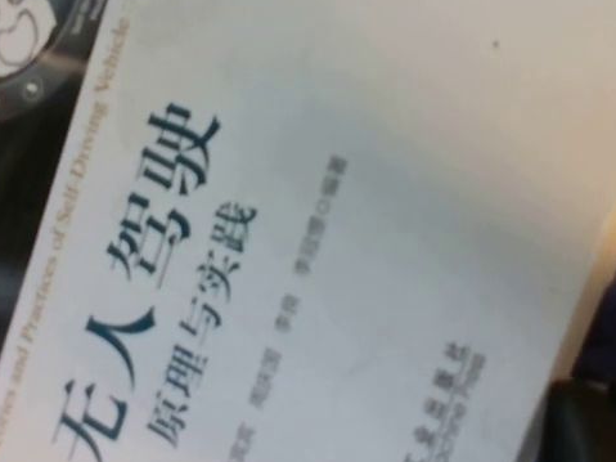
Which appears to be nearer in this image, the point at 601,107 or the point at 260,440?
the point at 601,107

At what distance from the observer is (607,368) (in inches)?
5.24

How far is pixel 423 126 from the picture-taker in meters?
0.12

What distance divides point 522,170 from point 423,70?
22 millimetres

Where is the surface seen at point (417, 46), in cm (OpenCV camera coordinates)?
(1.7, -2.9, 12.1)

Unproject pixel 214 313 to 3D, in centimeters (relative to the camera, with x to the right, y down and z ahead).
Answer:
(-1.7, 1.5, 13.9)

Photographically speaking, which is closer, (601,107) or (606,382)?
(601,107)

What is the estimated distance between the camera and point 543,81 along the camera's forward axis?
0.374 ft

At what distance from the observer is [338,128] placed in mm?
127

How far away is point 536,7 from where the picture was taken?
114 mm

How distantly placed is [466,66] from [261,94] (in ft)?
0.12

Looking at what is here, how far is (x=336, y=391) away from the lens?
0.13 m

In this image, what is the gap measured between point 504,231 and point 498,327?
0.048ft

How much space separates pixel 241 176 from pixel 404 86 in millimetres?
33

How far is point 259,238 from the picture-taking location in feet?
0.44

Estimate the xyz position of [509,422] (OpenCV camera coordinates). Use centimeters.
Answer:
(3.0, 2.9, 11.8)

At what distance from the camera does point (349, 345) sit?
0.13 meters

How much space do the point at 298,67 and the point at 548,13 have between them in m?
0.04

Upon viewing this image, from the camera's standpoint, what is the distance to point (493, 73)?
0.12m
